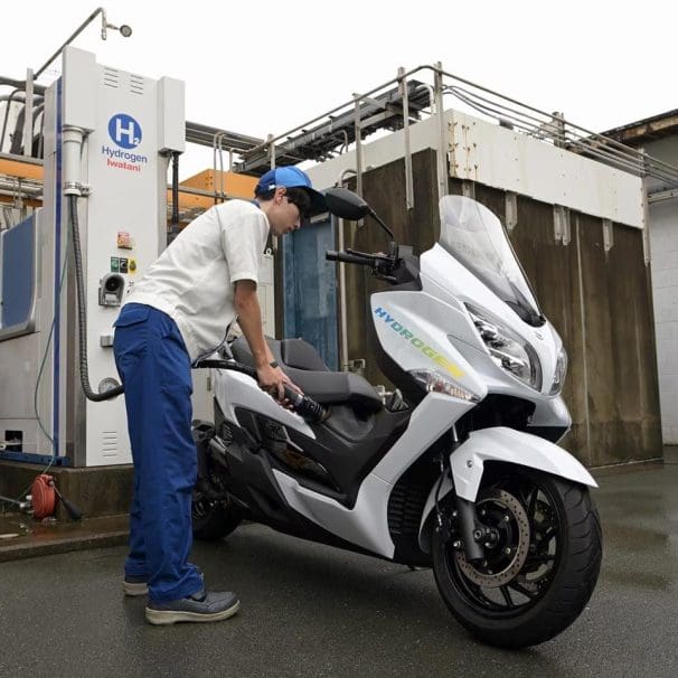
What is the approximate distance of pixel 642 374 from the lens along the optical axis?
8.47m

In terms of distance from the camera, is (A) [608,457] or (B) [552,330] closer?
(B) [552,330]

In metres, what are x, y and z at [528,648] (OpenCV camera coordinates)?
(0.62, 1.01, 2.45)

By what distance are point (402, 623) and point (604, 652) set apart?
70cm

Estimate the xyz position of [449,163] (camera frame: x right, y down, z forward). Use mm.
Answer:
(958, -1522, 6488)

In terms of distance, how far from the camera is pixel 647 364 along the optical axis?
8.57 m

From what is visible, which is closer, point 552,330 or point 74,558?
point 552,330

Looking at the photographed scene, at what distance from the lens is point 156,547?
271cm

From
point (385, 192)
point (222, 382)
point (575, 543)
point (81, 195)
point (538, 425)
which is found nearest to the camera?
point (575, 543)

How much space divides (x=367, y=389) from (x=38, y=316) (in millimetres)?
3129

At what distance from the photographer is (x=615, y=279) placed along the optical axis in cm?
833

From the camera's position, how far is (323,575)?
3445 mm

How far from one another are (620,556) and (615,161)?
6.09 metres

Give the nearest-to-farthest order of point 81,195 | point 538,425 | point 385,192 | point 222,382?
point 538,425, point 222,382, point 81,195, point 385,192

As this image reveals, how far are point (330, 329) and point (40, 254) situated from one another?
3.07 metres

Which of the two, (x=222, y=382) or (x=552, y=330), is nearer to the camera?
(x=552, y=330)

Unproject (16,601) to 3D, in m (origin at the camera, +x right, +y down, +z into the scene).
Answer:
(-1.33, 1.08, 3.07)

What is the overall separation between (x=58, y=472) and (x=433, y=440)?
3.00 meters

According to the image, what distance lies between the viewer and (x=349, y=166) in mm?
7520

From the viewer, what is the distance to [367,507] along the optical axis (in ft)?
9.16

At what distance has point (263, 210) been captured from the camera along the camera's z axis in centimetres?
307

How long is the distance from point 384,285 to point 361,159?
1.39 meters

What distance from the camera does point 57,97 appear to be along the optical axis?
16.3ft
